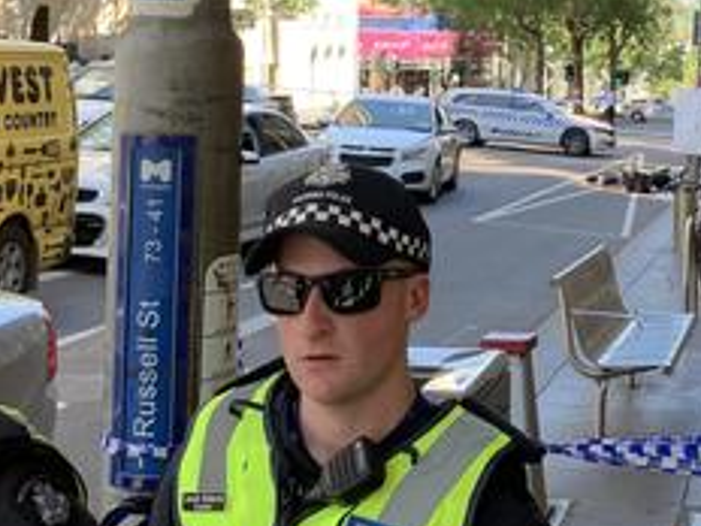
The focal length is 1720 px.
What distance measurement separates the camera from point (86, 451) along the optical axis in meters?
8.89

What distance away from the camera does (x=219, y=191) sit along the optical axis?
11.7 feet

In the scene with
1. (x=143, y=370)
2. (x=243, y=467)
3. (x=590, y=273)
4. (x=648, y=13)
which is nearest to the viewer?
(x=243, y=467)

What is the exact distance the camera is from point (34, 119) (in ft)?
45.9

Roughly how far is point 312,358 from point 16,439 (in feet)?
2.32

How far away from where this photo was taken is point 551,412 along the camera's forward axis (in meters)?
9.79

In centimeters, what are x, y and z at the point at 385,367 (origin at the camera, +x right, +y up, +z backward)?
(4, -13, -211)

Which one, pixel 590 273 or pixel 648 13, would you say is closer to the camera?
pixel 590 273

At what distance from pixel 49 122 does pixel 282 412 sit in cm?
1235

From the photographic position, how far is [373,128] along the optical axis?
86.8 ft

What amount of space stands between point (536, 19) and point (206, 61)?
231 ft

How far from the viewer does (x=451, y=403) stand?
85.8 inches

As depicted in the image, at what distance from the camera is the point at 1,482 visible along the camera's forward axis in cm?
256

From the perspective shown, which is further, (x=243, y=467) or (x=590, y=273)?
(x=590, y=273)

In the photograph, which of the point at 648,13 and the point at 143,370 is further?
the point at 648,13

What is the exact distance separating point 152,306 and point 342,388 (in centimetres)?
149

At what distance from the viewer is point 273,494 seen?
206cm

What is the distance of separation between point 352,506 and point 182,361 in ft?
5.17

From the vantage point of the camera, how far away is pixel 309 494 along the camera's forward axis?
2.03 meters

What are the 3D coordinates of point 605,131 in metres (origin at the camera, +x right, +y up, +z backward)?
(6.74, 3.49, -45.08)

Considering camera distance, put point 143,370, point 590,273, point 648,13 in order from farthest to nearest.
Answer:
point 648,13 > point 590,273 > point 143,370

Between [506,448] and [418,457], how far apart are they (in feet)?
0.35

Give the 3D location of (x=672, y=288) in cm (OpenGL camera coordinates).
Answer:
(304, -25, -1606)
